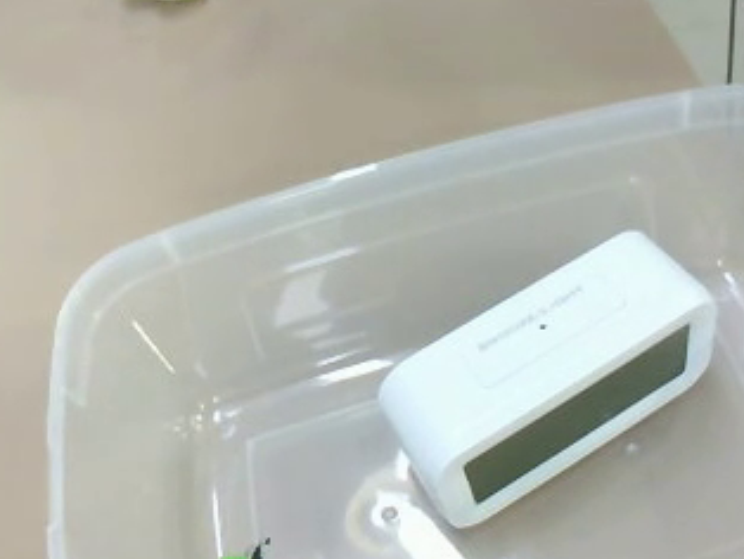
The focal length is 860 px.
Should a centred tool travel away from or towards the left side of the frame to grab the bare white clock?
Away from

Sharing only one half of the picture, left or right, which half would mostly leave out the bare white clock?
Left

